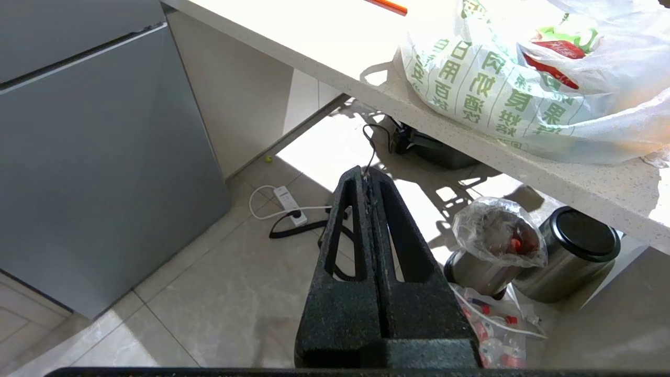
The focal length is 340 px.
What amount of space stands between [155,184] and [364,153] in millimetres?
938

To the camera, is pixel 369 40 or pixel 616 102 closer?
pixel 616 102

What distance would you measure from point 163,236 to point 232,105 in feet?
1.732

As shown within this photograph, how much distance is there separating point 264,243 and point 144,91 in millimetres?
690

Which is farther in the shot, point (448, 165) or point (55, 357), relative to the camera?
point (448, 165)

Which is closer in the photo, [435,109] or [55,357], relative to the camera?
[435,109]

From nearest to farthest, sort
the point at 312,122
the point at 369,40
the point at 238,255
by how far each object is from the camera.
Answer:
the point at 369,40 → the point at 238,255 → the point at 312,122

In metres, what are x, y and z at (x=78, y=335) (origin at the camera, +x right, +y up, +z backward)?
(-0.875, -0.488, -1.150)

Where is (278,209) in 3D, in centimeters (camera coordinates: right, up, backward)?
(-24.9, -7.5, -144.2)

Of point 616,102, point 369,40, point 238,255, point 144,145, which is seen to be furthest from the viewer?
point 238,255

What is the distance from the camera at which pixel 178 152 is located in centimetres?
106.6

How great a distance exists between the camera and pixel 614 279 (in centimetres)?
97.3

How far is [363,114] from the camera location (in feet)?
6.151

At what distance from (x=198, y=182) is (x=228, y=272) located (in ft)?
1.152

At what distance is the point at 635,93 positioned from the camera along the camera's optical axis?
420 mm

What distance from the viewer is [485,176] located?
156.4cm

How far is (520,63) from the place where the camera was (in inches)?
17.54

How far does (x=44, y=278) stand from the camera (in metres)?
0.938

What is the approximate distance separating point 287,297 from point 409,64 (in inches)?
37.33

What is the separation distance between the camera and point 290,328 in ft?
3.723

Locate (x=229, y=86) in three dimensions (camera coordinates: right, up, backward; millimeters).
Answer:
(-380, 368, -1196)

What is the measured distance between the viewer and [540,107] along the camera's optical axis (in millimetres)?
397

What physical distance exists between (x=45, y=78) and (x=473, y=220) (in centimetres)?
115.1
